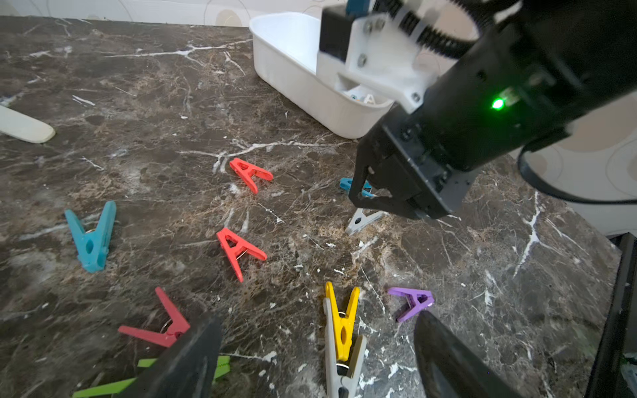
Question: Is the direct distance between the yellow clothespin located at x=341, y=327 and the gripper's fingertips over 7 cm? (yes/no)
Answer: yes

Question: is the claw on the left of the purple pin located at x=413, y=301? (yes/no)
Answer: yes

